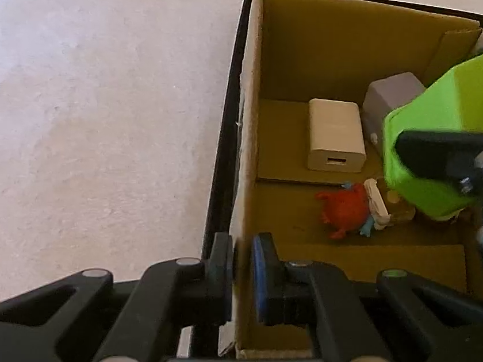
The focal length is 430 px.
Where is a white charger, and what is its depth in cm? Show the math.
Pixel: (336, 136)
Opposite edges: (307, 135), (363, 136)
Span in pixels = sqrt((363 - 307)^2 + (136 - 135)^2) = 56 px
Actual span: about 3.7 cm
Depth = focal length * actual span / span in pixels = 430 * 3.7 / 56 = 28.4 cm
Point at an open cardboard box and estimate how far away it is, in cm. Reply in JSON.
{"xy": [342, 44], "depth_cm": 27.8}
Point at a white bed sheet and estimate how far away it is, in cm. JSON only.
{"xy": [21, 73], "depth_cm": 35.4}
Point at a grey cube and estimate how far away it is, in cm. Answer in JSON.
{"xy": [391, 96], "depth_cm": 27.3}
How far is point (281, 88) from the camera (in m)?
0.312
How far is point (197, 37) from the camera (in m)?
0.373
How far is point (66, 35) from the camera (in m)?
0.379
